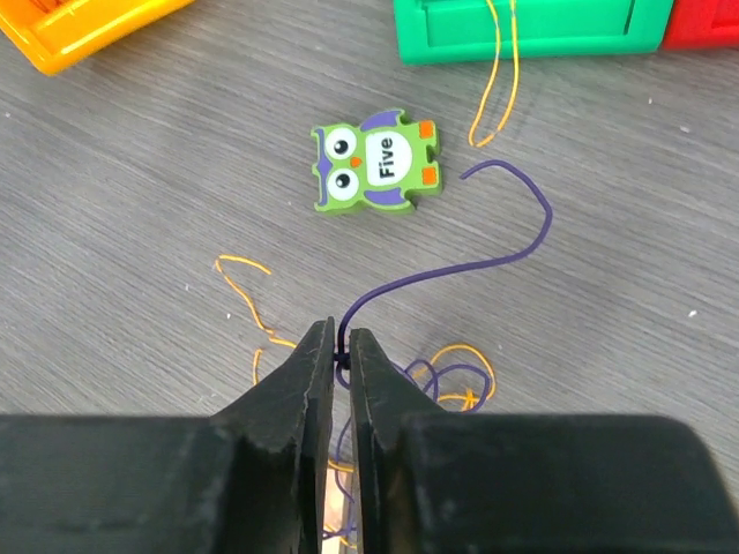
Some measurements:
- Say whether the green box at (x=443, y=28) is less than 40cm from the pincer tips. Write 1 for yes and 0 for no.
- 1
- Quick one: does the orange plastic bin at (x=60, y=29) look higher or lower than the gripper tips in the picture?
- higher
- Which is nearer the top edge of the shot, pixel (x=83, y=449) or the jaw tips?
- the jaw tips
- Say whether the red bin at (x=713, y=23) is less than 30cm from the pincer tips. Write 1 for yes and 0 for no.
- 1
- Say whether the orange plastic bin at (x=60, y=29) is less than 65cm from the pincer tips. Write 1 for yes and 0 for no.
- 1
